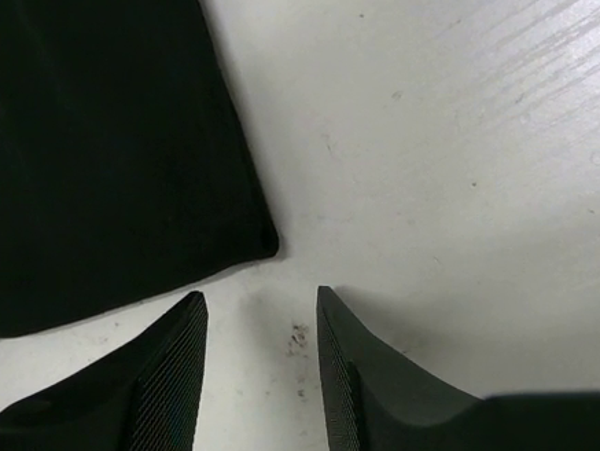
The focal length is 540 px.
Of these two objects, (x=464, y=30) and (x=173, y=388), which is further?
(x=464, y=30)

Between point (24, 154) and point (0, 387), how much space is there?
0.419ft

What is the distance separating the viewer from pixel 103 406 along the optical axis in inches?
2.85

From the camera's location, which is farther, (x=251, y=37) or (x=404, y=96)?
(x=251, y=37)

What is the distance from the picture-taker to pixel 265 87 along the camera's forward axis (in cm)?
15.6

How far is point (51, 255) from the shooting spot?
8.75 inches

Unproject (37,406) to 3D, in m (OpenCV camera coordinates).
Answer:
(-0.036, 0.025, 0.073)

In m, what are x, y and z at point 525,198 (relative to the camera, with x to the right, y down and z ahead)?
(0.051, -0.006, 0.123)

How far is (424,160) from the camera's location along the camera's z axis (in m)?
0.134

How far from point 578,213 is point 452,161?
0.030m

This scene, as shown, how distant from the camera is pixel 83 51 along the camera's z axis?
0.194 m

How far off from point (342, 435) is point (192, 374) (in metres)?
0.046

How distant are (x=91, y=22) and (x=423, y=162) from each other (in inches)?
5.17

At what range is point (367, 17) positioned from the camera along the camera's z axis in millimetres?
137

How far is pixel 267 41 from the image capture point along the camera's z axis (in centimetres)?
15.4

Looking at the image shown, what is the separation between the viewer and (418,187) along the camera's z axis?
136 mm

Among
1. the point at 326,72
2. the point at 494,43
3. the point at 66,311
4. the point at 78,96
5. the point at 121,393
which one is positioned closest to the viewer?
the point at 121,393
